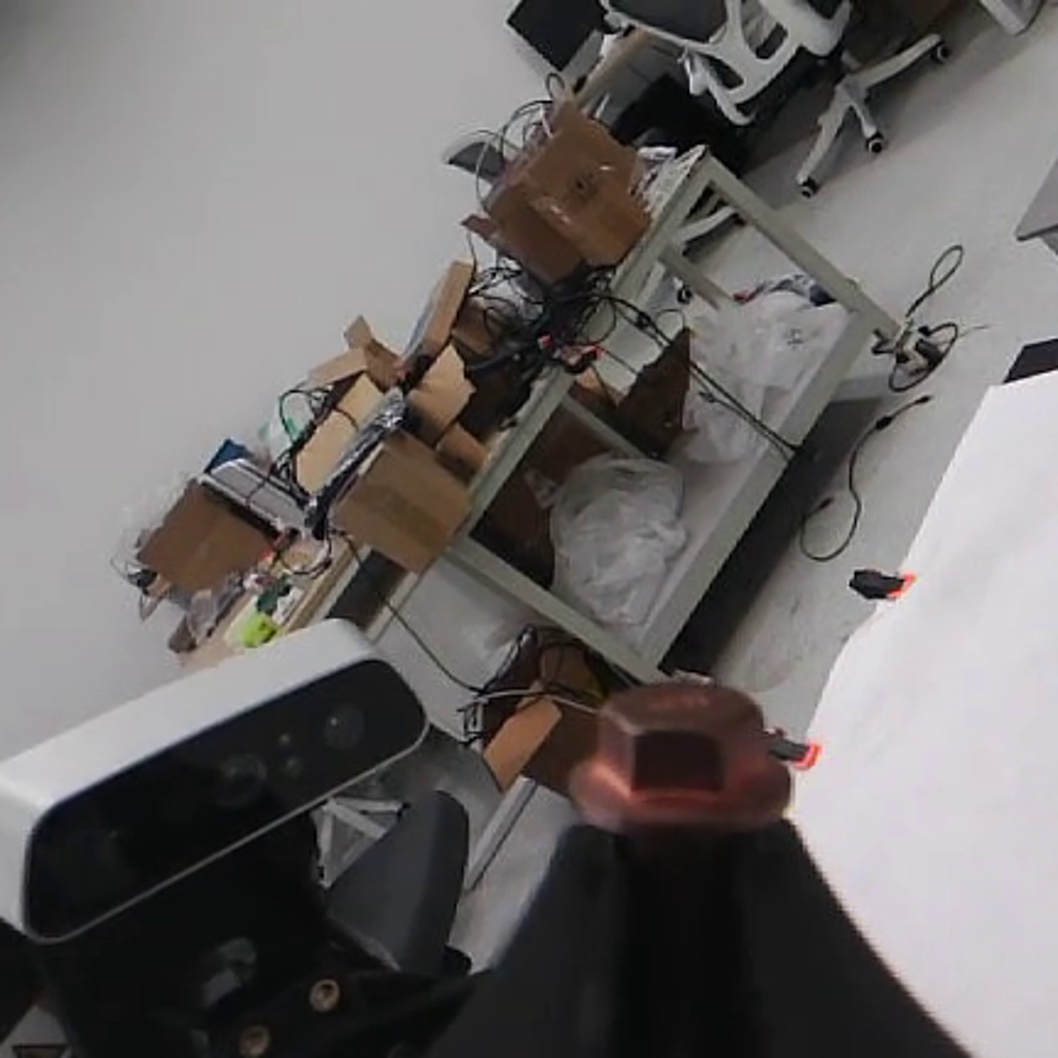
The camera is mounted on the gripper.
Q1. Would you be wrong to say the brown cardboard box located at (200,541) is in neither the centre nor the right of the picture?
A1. no

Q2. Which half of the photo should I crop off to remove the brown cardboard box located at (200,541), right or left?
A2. left

